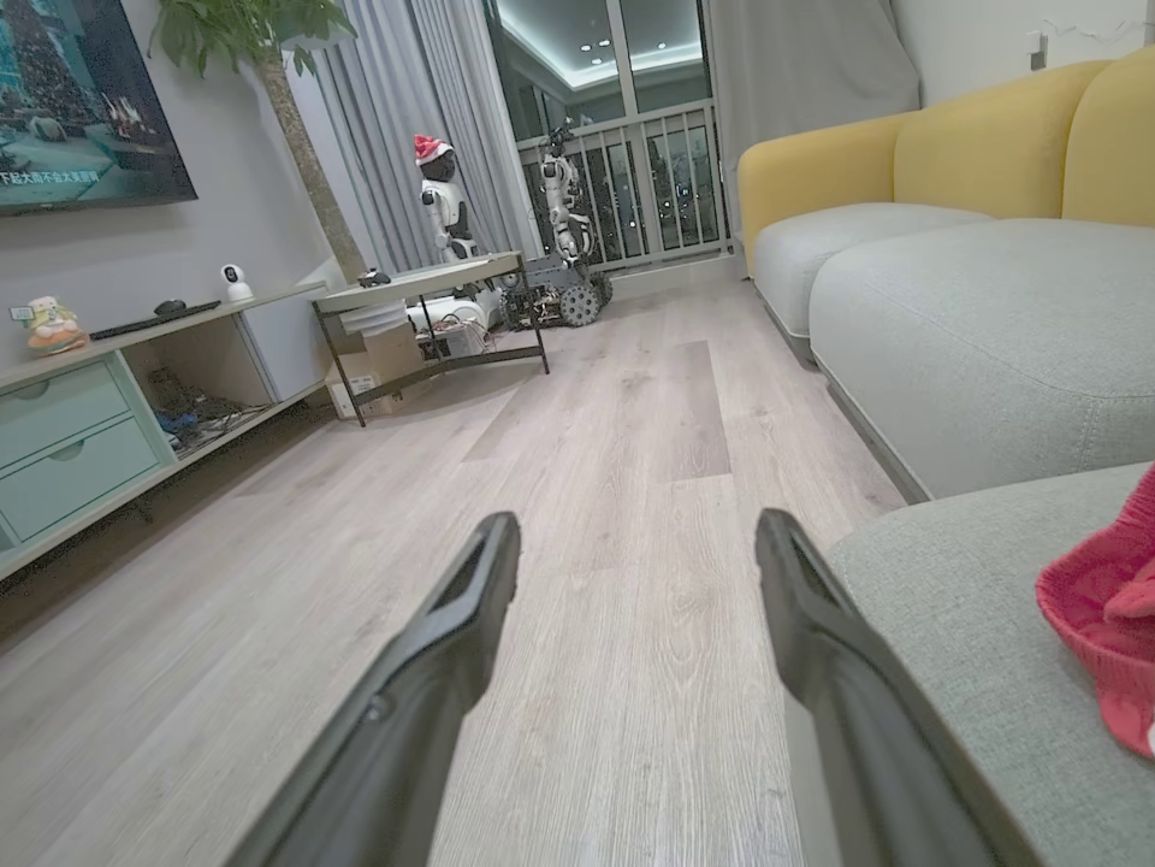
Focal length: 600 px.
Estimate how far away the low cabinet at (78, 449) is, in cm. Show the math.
Physical size ≈ 38.3 cm
Opposite edges: (27, 364), (114, 508)
Size in the image = √((114 − 27)² + (508 − 364)²) = 168 px
Distance = focal length × physical size ÷ size in the image = 600 × 38.3 ÷ 168 = 136.8 cm
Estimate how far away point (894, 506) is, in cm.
102.9
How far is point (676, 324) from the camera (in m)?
2.75
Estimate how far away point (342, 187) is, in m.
3.18
